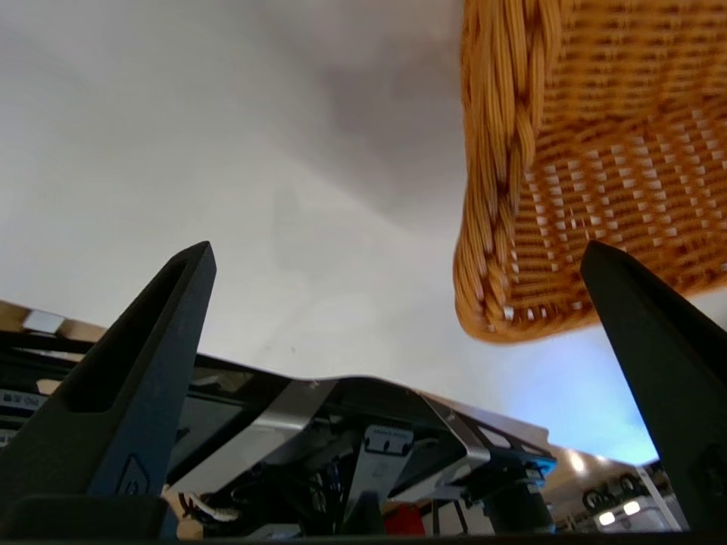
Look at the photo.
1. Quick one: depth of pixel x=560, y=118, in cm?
21 cm.
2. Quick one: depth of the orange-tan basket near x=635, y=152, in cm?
21 cm.
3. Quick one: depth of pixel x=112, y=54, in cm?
16 cm.
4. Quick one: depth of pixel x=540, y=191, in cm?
20 cm.
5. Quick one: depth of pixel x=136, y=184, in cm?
20 cm.
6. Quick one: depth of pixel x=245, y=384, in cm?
38 cm.
